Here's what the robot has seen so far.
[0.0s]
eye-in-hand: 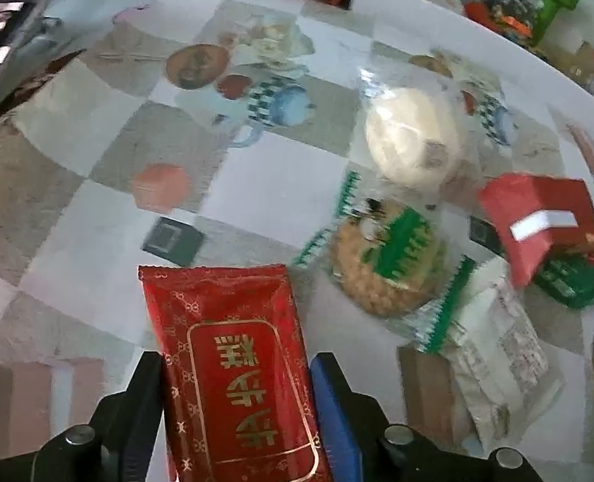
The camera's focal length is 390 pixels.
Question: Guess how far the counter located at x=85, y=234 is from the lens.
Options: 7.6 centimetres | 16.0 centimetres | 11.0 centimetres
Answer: 16.0 centimetres

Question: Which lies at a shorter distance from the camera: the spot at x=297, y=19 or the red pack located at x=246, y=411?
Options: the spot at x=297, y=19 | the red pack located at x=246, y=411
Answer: the red pack located at x=246, y=411

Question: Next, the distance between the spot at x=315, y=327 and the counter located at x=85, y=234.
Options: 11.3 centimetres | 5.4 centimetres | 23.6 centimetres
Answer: 11.3 centimetres

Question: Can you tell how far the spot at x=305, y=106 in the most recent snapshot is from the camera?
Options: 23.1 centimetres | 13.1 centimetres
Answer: 23.1 centimetres

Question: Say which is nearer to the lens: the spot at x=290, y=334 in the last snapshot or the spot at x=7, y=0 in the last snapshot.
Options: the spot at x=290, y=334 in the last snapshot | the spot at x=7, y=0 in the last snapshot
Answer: the spot at x=290, y=334 in the last snapshot

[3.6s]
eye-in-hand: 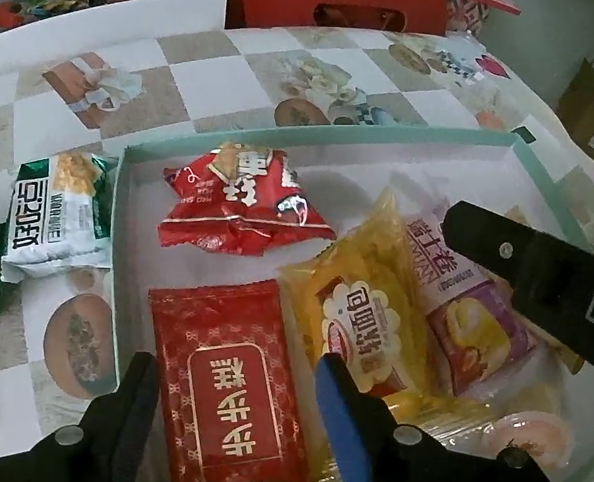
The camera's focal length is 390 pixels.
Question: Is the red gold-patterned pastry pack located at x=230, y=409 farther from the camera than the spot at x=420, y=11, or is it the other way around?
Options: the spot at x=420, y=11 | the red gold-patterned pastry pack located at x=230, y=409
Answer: the spot at x=420, y=11

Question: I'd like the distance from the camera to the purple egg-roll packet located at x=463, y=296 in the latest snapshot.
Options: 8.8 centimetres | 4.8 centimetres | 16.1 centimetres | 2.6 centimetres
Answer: 16.1 centimetres

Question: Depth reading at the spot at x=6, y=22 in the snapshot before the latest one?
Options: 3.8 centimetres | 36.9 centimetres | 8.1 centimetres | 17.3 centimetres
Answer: 17.3 centimetres

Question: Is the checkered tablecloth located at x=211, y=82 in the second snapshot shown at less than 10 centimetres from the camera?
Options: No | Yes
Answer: No

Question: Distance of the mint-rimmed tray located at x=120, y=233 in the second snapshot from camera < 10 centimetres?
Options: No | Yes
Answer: No

